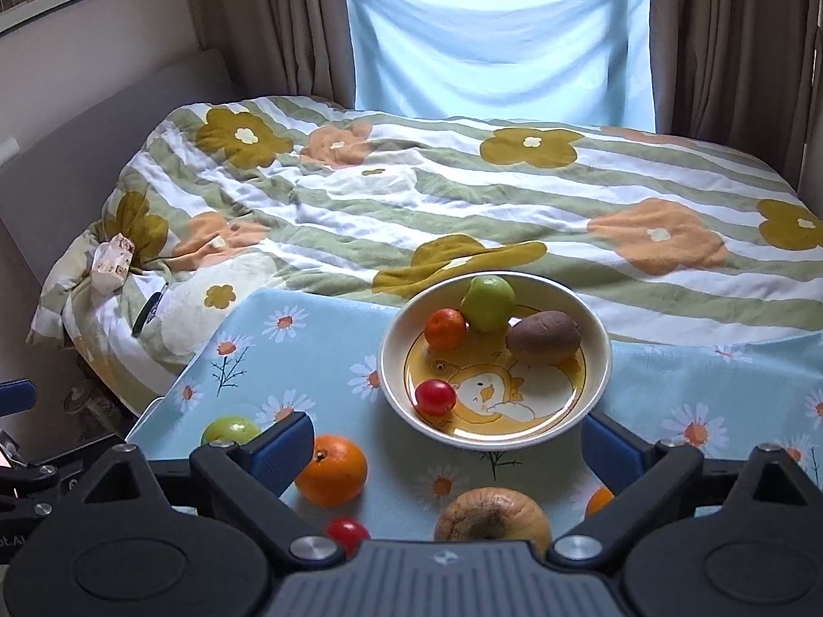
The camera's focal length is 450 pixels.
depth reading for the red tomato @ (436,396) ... 0.354 meters
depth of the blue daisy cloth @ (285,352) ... 0.447 meters
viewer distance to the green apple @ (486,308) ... 0.404 meters
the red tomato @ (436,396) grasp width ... 0.033 meters
